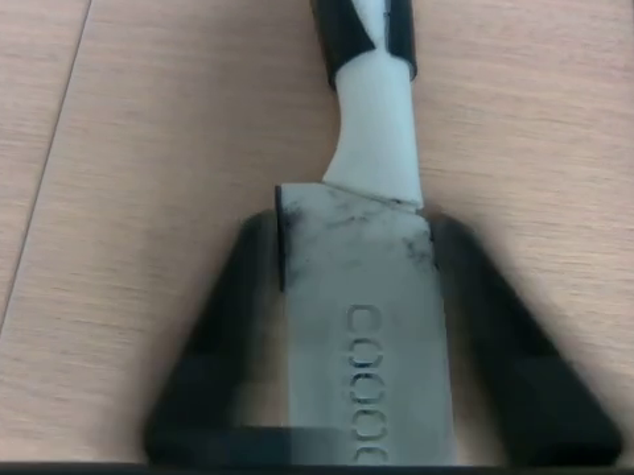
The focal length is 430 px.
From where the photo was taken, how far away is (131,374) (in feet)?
0.410

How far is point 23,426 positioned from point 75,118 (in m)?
0.099

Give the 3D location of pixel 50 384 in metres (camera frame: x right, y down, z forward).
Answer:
(-0.078, 0.043, 0.124)

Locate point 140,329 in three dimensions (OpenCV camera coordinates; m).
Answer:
(-0.053, 0.028, 0.129)

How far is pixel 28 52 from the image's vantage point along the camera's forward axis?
0.154 meters

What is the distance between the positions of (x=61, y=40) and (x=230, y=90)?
66 millimetres

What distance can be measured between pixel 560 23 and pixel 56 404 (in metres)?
0.221

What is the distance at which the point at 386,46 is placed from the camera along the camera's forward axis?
13.3 centimetres

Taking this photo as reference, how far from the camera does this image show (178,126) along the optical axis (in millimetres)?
147

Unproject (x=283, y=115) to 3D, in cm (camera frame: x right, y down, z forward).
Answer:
(-1.2, -4.3, 14.9)

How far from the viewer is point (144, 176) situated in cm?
14.2

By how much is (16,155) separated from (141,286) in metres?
0.064

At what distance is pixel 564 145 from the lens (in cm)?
14.9

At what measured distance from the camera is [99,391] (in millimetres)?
124

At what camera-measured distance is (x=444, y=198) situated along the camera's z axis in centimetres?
14.2

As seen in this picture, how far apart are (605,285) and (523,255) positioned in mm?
28

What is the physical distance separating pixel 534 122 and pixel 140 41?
0.147 meters

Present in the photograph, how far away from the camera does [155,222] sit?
13.8cm
